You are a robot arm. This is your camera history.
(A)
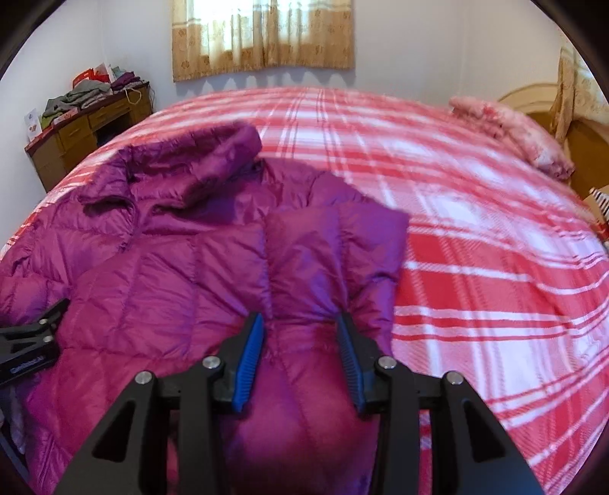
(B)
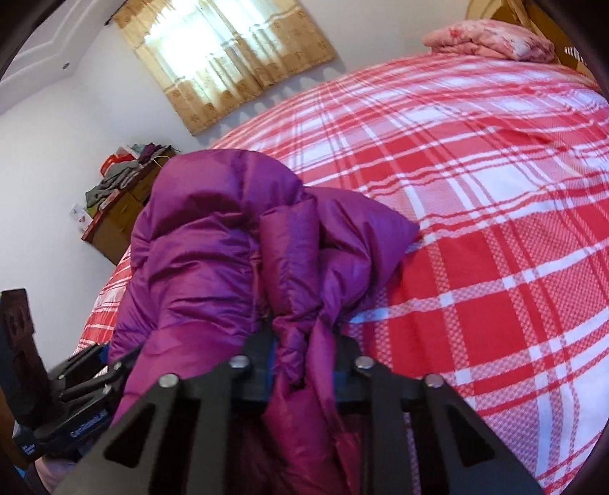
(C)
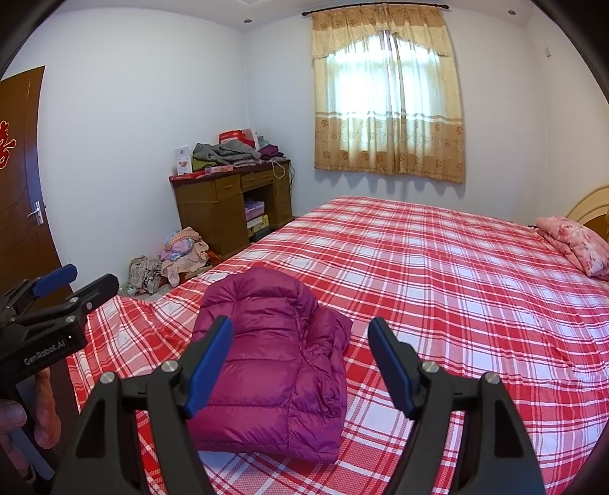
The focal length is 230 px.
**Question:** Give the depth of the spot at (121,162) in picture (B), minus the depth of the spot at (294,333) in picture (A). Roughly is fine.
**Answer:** 1424 mm

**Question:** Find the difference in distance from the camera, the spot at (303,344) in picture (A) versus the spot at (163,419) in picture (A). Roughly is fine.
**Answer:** Approx. 49 mm

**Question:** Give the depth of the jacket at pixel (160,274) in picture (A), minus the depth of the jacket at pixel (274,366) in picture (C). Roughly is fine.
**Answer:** -137 mm

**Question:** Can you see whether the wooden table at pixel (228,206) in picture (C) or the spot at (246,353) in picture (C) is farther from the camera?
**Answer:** The wooden table at pixel (228,206) in picture (C)

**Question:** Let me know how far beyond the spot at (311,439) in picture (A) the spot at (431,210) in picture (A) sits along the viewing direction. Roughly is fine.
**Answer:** Approx. 132 mm

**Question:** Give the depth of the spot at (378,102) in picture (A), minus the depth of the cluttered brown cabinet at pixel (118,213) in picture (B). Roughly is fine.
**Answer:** -721 mm

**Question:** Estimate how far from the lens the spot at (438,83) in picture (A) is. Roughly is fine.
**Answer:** Approx. 1244 mm

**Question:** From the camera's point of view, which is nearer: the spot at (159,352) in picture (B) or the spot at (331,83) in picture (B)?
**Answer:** The spot at (159,352) in picture (B)

